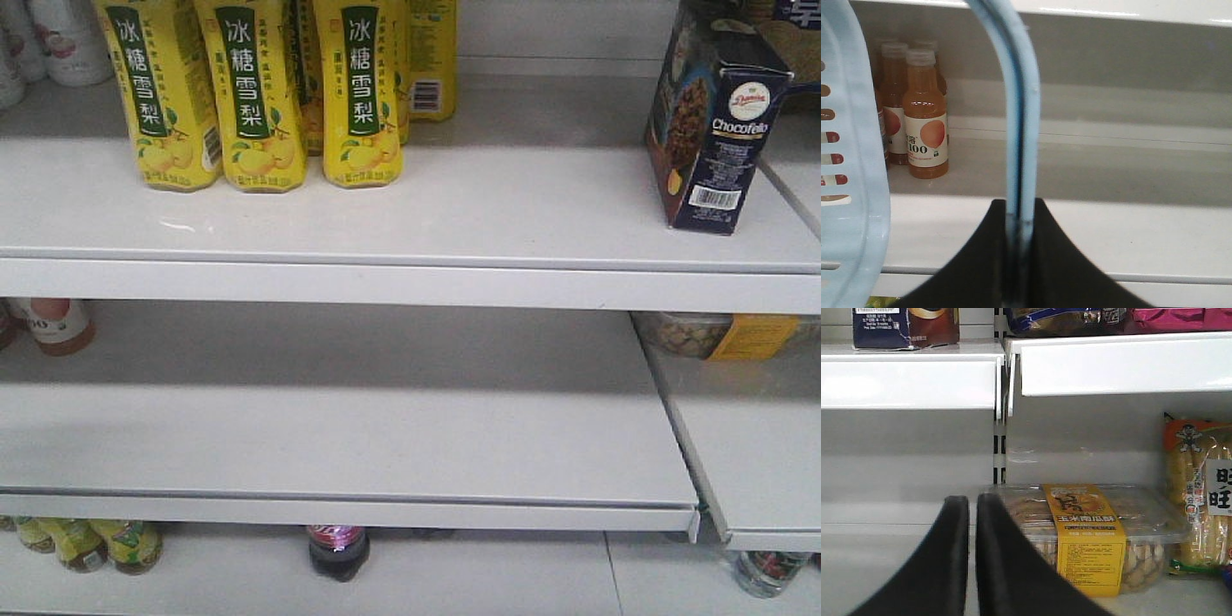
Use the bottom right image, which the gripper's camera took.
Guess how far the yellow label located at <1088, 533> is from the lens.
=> It's roughly 18.3 inches from the lens.
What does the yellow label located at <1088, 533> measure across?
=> My estimate is 2.9 inches.
